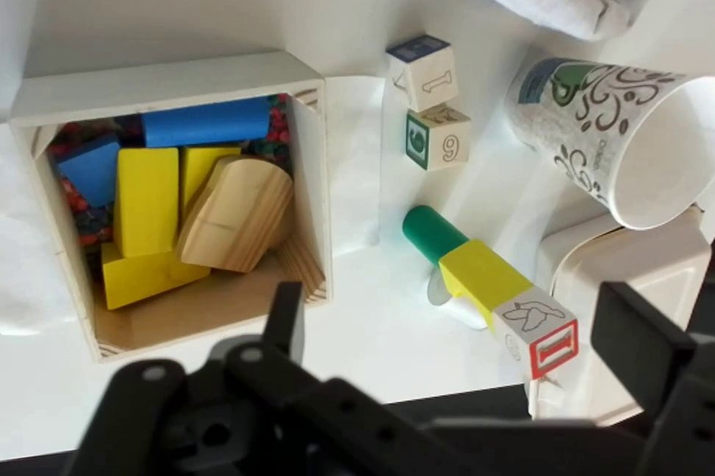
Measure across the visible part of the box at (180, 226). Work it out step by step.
True span ~ 14.1 cm
Opposite edges: (163, 64), (192, 336)
Apparent span = sqrt((192 - 163)**2 + (336 - 64)**2) = 274 px
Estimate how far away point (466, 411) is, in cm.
55.1
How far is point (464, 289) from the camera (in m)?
0.32
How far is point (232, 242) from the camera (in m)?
0.31
